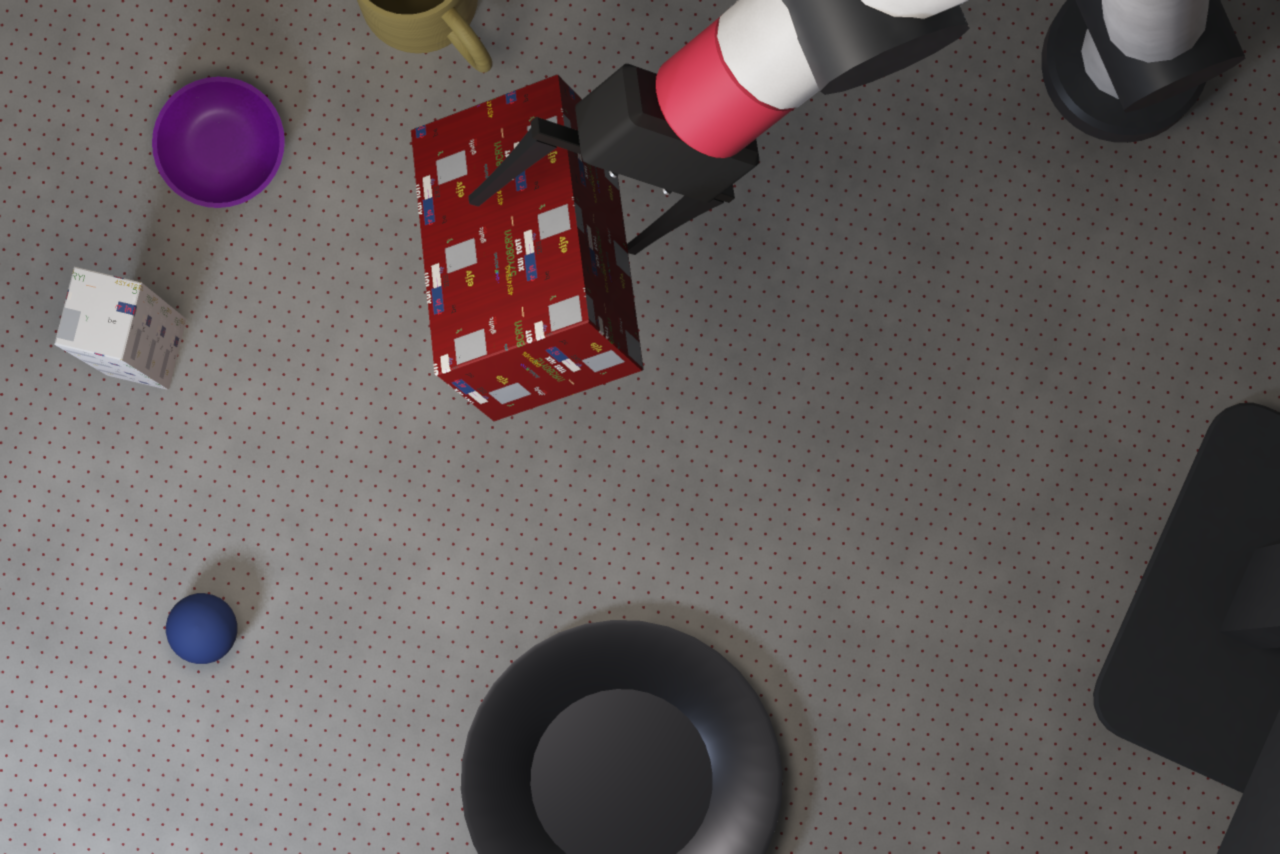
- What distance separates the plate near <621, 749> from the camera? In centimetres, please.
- 196 cm
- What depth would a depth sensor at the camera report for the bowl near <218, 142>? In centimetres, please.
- 199 cm
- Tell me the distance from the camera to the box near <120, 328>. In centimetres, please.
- 180 cm
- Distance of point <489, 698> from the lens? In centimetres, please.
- 195 cm
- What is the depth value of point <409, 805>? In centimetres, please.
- 196 cm
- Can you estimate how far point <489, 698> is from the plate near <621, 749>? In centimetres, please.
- 9 cm
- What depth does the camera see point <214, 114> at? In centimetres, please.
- 199 cm
